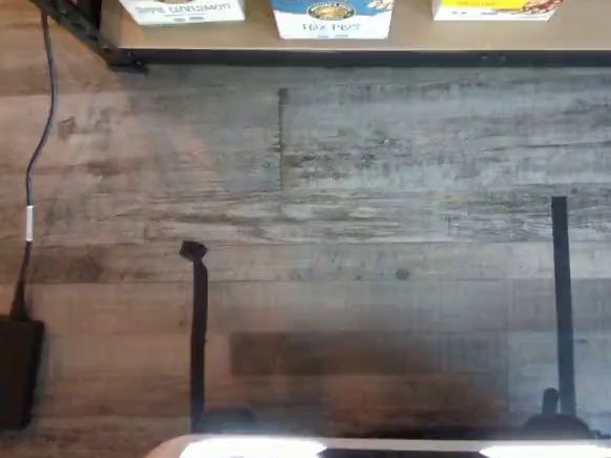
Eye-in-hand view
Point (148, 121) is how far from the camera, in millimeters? In this image, the depth of point (148, 121) is roughly 831 mm.
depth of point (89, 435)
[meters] Point (89, 435) is at a depth of 0.82 m.
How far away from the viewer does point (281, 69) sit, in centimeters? The range from the camera to point (281, 69) is 82 cm.
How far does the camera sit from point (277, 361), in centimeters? From the lens, point (277, 361) is about 81 cm away.
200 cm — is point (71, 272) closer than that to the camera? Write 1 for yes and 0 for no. 1
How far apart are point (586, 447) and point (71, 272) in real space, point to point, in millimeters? The direct distance between point (586, 447) and point (71, 272) works out to 635 mm.
